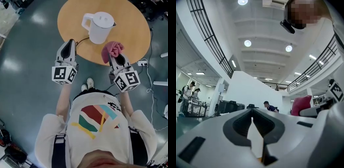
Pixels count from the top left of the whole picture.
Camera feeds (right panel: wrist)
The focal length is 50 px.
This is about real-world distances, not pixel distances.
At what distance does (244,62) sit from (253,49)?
220.0 cm

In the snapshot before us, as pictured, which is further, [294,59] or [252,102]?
[294,59]

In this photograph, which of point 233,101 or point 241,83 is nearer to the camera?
point 233,101

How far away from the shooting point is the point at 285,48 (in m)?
4.340

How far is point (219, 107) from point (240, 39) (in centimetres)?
581.1

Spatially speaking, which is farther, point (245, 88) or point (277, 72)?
point (277, 72)

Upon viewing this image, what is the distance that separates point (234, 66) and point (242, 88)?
3.717 meters

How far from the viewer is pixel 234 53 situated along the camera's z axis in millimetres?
3745

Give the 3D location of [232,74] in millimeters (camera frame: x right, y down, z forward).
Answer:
(-2346, -853, 3828)

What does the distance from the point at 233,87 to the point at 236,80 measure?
0.587 meters

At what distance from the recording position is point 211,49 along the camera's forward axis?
1.417 meters

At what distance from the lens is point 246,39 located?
3628 millimetres

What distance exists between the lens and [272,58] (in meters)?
5.624

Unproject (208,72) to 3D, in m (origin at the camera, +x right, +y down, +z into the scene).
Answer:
(-3.470, -0.818, 2.225)

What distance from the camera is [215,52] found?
5.748 ft

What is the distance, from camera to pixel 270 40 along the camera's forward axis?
3.752 m

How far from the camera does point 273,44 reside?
4.122m
